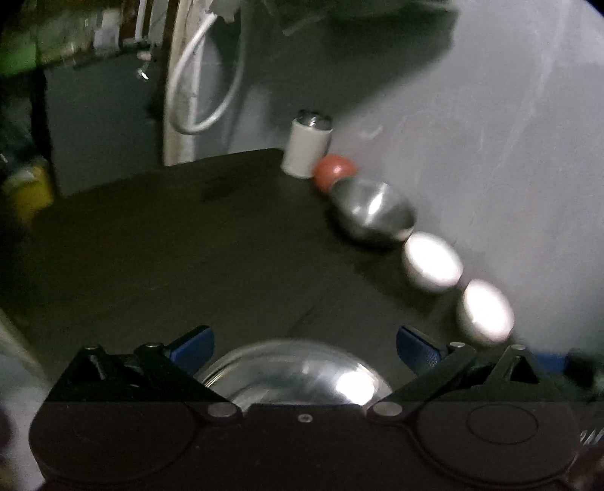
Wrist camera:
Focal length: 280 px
Does the point at (463, 317) appear closer to the camera than the point at (367, 101) in this picture? True or false? true
distance camera the point at (446, 52) I'd estimate 26.0 centimetres.
Measure the point at (463, 317) to the point at (430, 50), straight line. My estimate is 35.1 centimetres.
Where along the depth axis is the point at (220, 198), counting from the camera? Around 38.0 centimetres.
I need to know: is the point at (248, 327) over 32 centimetres from the camera? True or false? false
Which is the far one, the point at (327, 67) or the point at (430, 50)? The point at (327, 67) is the more distant one.
Based on this photo, what's the distance between the point at (367, 101) and the point at (220, 198)? 26.8 centimetres or so.
